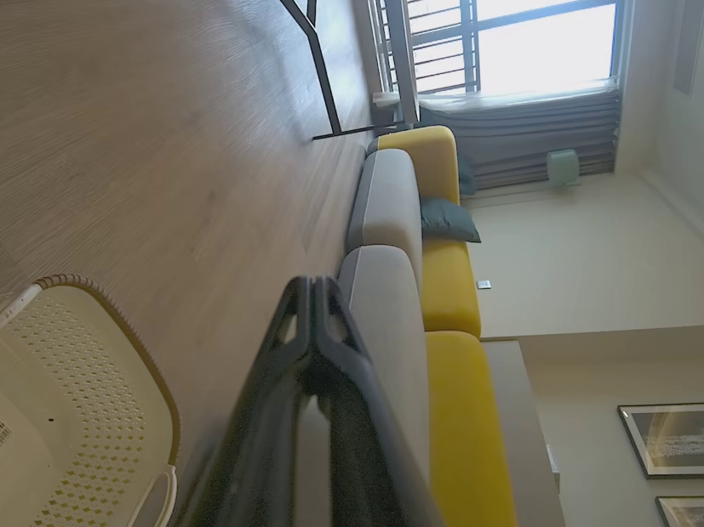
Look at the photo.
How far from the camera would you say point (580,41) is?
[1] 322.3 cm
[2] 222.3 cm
1

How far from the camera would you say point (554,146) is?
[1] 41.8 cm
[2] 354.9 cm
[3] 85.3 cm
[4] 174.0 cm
2

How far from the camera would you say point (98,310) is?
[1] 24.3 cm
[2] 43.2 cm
2

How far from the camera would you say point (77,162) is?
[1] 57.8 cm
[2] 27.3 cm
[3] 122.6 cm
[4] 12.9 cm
1

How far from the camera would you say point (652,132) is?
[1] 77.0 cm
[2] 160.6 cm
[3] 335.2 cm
3

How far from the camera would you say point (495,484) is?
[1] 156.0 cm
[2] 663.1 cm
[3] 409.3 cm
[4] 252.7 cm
1

